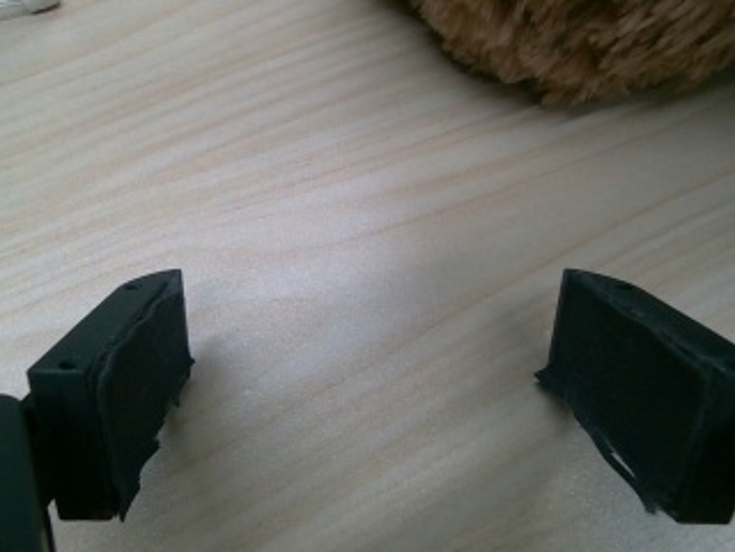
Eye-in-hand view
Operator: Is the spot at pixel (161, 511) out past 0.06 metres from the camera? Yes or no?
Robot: yes
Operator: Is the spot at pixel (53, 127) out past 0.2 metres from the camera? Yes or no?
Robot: no
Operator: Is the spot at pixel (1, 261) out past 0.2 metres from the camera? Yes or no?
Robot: no
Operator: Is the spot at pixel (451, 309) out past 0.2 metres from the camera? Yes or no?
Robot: no
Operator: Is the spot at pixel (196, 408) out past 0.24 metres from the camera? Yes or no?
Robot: no
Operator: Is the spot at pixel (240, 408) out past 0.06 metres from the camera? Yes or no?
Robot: yes
